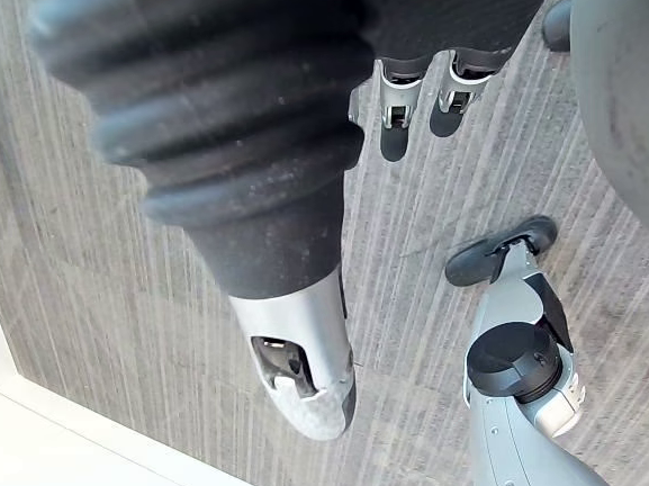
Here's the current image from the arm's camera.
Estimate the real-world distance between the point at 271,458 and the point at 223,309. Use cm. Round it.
About 44 cm, straight-line.
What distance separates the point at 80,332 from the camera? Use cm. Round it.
It's about 98 cm away.
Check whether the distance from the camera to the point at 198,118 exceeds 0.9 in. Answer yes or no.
yes
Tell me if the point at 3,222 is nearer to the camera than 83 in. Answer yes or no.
yes
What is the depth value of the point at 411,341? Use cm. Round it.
Somewhere near 67 cm.
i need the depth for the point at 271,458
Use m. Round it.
I'd estimate 0.87 m.
